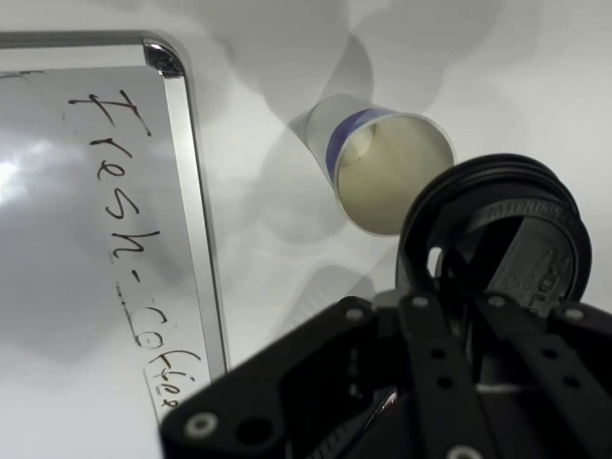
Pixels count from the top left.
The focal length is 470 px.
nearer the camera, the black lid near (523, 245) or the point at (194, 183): black lid near (523, 245)
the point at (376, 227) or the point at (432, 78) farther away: point at (432, 78)
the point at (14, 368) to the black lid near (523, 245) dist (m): 0.34
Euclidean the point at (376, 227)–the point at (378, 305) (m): 0.13
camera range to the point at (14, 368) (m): 0.34
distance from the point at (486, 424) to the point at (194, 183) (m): 0.27
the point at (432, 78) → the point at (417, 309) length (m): 0.25
